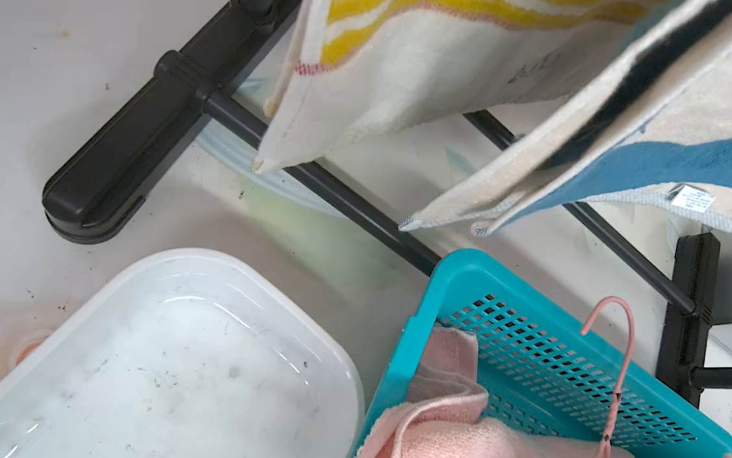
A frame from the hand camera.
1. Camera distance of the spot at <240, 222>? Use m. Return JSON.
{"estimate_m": 0.346}
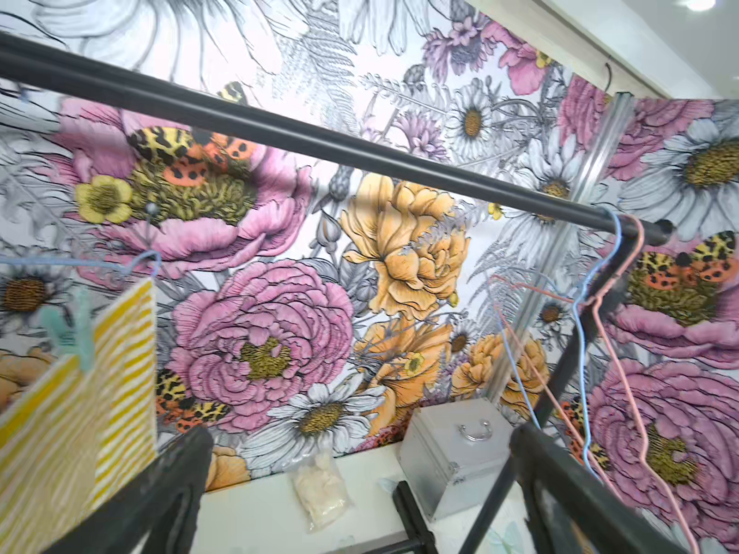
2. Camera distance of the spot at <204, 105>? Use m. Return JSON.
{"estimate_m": 0.171}
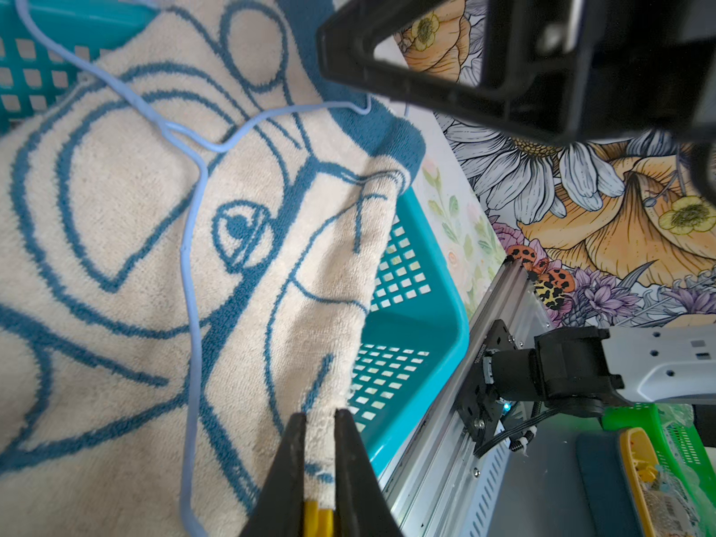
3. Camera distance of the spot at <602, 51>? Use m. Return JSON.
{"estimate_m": 0.082}
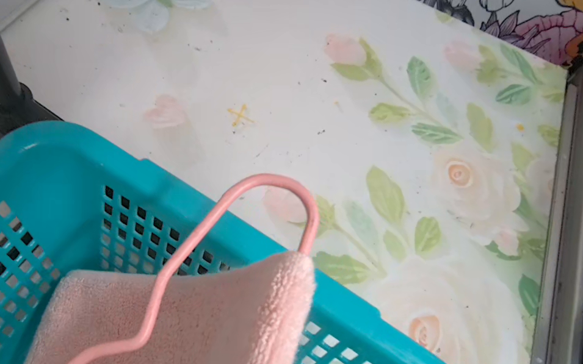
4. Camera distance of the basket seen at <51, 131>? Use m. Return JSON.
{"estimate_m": 0.200}
